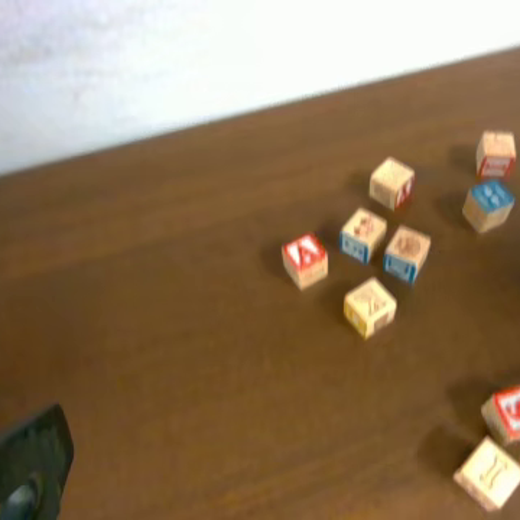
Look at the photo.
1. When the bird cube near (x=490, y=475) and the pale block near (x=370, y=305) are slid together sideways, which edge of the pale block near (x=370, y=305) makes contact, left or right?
right
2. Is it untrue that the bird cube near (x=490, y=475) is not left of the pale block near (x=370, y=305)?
no
